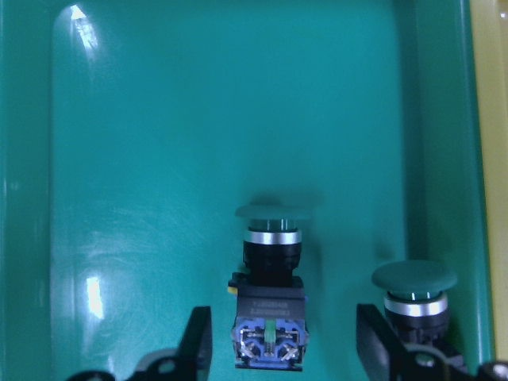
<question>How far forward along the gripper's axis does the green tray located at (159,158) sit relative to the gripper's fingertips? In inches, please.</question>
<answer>Close to 2.2 in.</answer>
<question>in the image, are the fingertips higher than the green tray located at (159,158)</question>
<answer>No.</answer>
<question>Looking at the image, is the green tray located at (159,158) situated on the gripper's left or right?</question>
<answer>Left, I think.</answer>
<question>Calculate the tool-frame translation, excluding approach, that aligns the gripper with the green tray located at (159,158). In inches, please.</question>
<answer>Go 2.6 in to the left and 2.8 in up.</answer>
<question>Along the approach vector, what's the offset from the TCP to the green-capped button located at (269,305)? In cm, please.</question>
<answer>1.5 cm from the fingertips.</answer>
